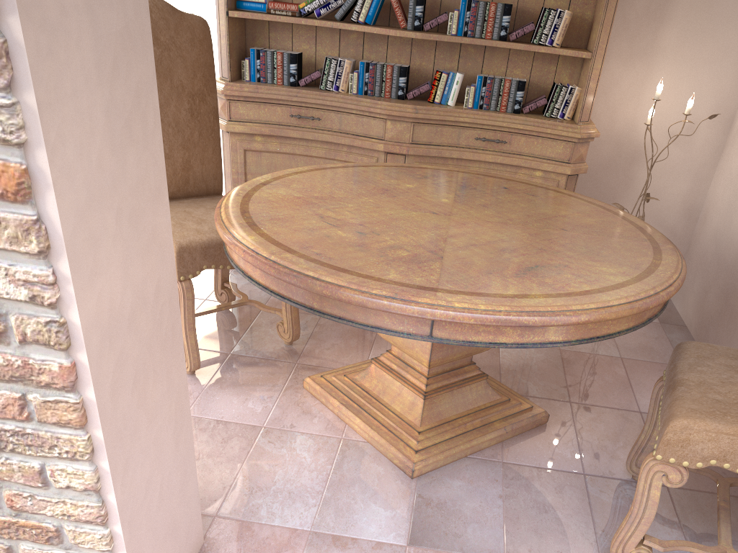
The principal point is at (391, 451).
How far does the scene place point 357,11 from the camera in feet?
9.98

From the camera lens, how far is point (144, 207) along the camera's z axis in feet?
4.01

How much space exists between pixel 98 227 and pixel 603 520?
167 cm

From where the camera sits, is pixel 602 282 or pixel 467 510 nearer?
pixel 602 282

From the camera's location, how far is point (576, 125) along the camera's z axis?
10.1 ft

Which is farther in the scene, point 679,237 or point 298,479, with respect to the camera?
point 679,237

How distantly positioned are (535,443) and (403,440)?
53 cm

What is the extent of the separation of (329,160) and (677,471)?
2.53m

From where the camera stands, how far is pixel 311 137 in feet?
10.8

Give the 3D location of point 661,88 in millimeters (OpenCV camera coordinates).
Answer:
(1222, -1643, 2956)

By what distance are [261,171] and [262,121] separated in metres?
0.25

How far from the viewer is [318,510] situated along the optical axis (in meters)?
2.03

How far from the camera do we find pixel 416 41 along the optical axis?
10.6 feet

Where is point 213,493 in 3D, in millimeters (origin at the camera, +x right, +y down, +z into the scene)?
(-556, 134, 2047)

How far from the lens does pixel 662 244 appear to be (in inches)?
83.5

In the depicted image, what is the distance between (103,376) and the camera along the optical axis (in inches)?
45.8

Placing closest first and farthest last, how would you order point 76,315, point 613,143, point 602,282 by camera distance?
point 76,315 → point 602,282 → point 613,143

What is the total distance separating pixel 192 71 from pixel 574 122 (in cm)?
176

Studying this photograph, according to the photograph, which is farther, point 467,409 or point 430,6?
point 430,6

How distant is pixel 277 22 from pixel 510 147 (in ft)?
4.32

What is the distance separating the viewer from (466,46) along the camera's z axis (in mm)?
3205

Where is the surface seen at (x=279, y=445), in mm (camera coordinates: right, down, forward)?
(-391, -19, 2285)

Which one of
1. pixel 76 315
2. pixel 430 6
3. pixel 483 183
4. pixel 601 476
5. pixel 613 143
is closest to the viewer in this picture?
pixel 76 315
